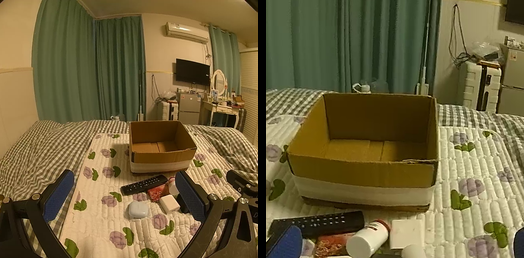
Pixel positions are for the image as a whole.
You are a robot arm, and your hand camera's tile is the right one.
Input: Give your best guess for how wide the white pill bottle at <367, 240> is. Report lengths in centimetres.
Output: 3.4 cm
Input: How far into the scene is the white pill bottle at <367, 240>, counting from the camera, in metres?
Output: 0.304 m
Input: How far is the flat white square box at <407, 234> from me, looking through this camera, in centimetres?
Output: 35.3 cm
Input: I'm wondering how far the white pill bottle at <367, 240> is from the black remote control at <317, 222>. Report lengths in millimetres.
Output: 102 mm
